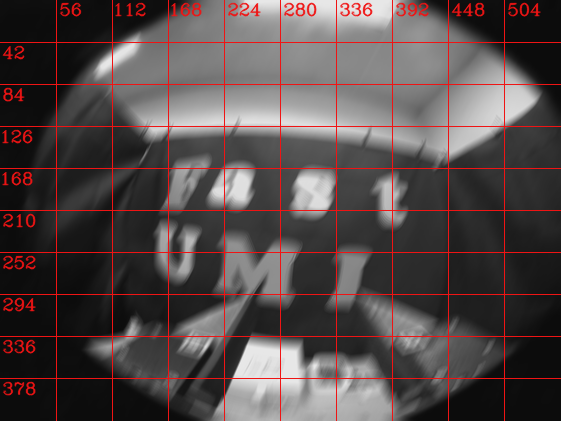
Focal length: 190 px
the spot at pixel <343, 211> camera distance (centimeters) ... 79.5
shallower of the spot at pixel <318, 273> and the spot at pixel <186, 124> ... spot at pixel <318, 273>
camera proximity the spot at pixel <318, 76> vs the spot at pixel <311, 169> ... spot at pixel <311, 169>
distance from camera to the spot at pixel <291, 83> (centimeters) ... 203.6
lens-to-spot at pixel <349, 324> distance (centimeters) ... 63.2
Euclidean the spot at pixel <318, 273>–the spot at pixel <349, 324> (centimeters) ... 30.3
